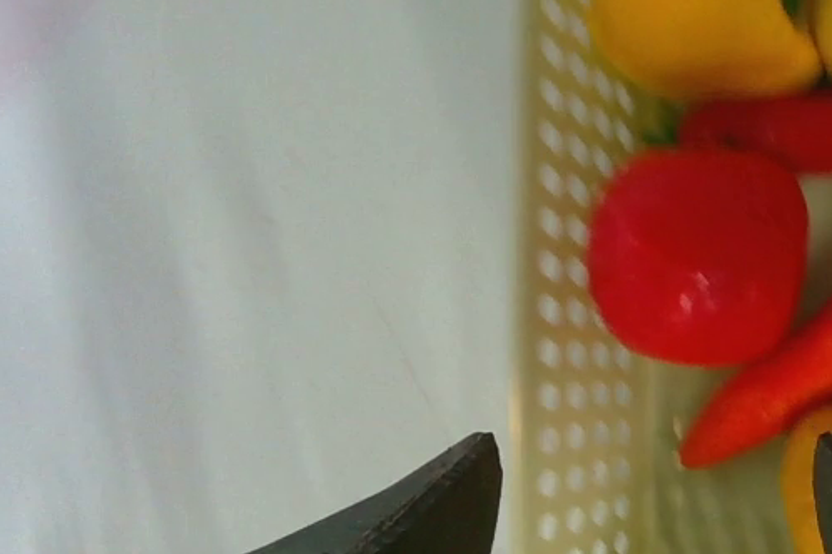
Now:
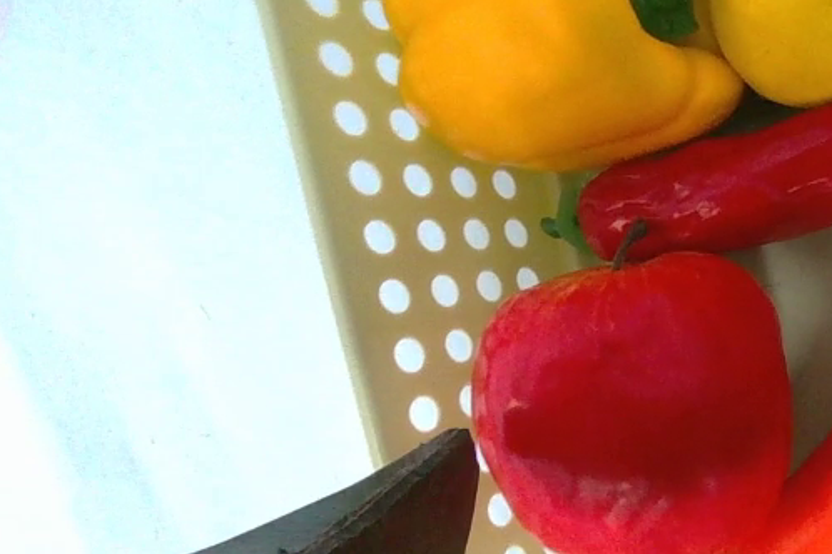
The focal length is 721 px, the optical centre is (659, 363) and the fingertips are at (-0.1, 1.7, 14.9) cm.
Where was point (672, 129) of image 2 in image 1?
[768, 87]
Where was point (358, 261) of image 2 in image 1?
[537, 104]
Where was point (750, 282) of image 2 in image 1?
[800, 191]
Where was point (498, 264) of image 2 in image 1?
[610, 150]
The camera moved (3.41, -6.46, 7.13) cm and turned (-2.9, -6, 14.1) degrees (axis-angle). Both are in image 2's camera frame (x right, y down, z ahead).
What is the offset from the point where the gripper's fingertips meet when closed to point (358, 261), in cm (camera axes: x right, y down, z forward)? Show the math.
Match in image 1: (537, 104)
Lens distortion: small
Corrected for the turn = (537, 104) rotated by (2.9, 6, -14.1) degrees = (548, 96)
Parallax in x = 548 − 358 = 190 px
Pixels from centre = 548 − 659 = -111 px
Depth = (focal length × move right − pixels from centre × move ahead) ÷ parallax = (721 × 3.41 − (-111) × 7.13) ÷ 190 = (2458.61 − (-791.43)) ÷ 190 = 3250.04 ÷ 190 = 17.1 cm
Right of the camera = (x − centre x) × depth ÷ focal length = (358 − 659) × 17.1 ÷ 721 = -7.1 cm
Down from the camera = (y − centre y) × depth ÷ focal length = (261 − 363) × 17.1 ÷ 721 = -2.4 cm
Offset = (right, down, depth) − fingertips = (-7.1, -2.4, 17.1) − (-0.1, 1.7, 14.9) = (-7.0, -4.1, 2.2) cm
Between the fingers? no
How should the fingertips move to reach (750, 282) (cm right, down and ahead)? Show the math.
Match in image 1: (800, 191)
Lens distortion: small
Corrected for the turn = (800, 191) rotated by (2.9, 6, -14.1) degrees = (829, 108)
Parallax in y = 108 − 282 = -174 px
Pixels from centre = 108 − 363 = -255 px
Depth = (focal length × move down − pixels from centre × move ahead) ÷ parallax = (721 × (-6.46) − (-255) × 7.13) ÷ (-174) = (-4657.66 − (-1818.15)) ÷ (-174) = -2839.51 ÷ (-174) = 16.3 cm
Right of the camera = (x − centre x) × depth ÷ focal length = (750 − 659) × 16.3 ÷ 721 = 2.1 cm
Down from the camera = (y − centre y) × depth ÷ focal length = (282 − 363) × 16.3 ÷ 721 = -1.8 cm
Offset = (right, down, depth) − fingertips = (2.1, -1.8, 16.3) − (-0.1, 1.7, 14.9) = (2.2, -3.5, 1.4) cm
Between the fingers? no
